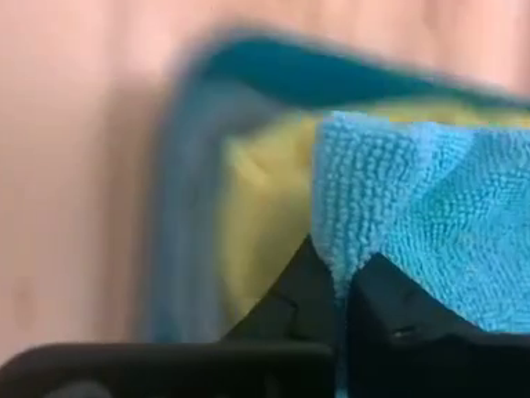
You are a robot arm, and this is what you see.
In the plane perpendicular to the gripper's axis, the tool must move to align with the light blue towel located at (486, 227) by 44 mm to the right and 1 mm up.
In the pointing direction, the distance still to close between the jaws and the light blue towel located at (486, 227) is 10 mm.
